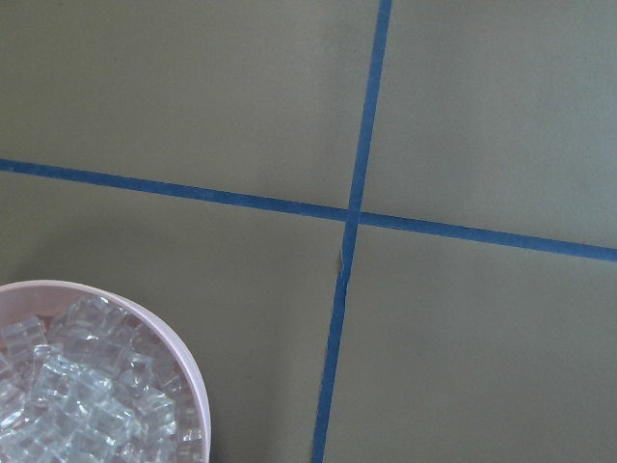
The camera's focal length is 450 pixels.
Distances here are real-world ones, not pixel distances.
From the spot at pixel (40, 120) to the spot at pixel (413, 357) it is 36.7 cm.
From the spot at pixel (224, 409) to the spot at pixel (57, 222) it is 20.7 cm.
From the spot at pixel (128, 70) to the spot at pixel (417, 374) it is 34.7 cm.
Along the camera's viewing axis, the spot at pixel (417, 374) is 35.3 cm out.
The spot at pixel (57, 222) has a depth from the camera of 37.1 cm.
